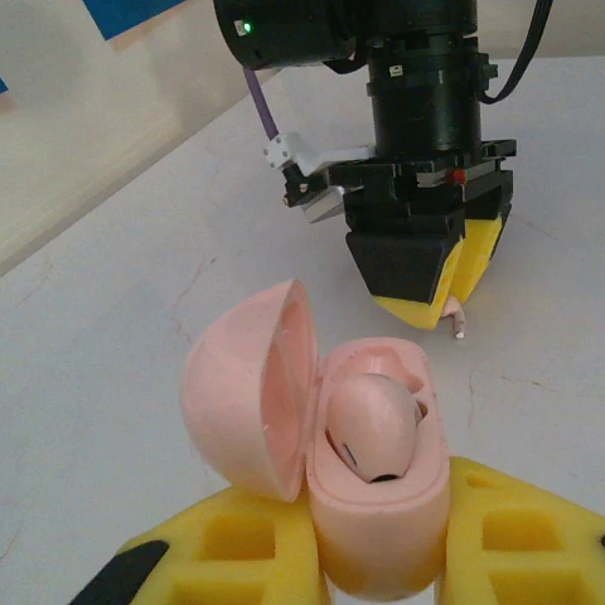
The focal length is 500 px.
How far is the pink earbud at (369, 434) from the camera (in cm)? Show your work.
Actual size ≈ 1.4 cm
Opposite edges: (360, 478), (382, 374)
Size in pixels = √((382 − 360)² + (478 − 374)²) = 106 px
Depth = focal length × actual size ÷ size in pixels = 500 × 1.4 ÷ 106 = 6.6 cm
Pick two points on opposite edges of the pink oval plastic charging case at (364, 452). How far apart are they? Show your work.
Actual size ≈ 4.4 cm
Opposite edges: (222, 317), (445, 530)
Size in pixels = √((445 − 222)² + (530 − 317)²) = 308 px
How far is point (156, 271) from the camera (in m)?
0.428
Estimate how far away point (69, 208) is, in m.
0.555
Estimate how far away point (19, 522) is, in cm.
27.6
